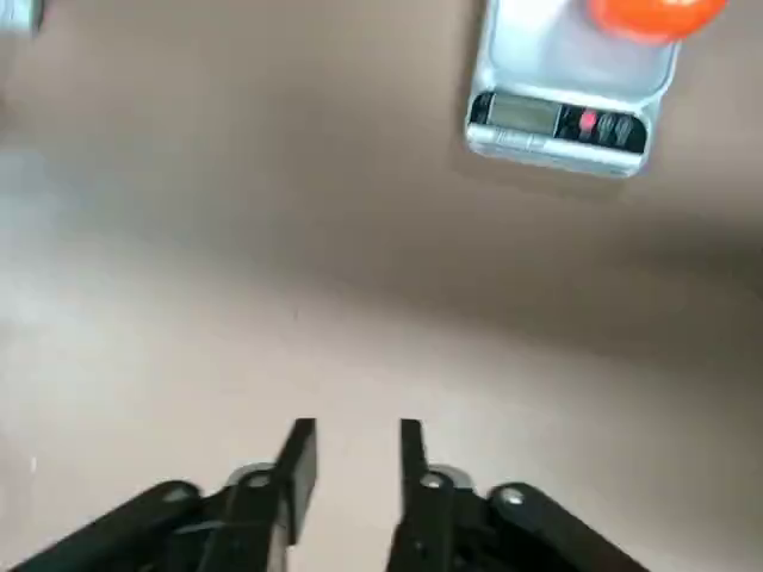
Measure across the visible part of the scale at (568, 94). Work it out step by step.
Physical span ≈ 14.2 cm
Opposite edges: (476, 67), (660, 100)
Apparent span = √((660 − 476)² + (100 − 67)²) = 187 px
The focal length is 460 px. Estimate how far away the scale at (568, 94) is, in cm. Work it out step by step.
Depth = focal length × physical span / apparent span = 460 × 14.2 / 187 = 34.9 cm
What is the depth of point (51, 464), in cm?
42.5
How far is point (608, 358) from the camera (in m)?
0.401
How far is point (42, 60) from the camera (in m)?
0.392
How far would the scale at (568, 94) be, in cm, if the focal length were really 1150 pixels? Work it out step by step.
Depth = focal length × physical span / apparent span = 1150 × 14.2 / 187 = 87.3 cm
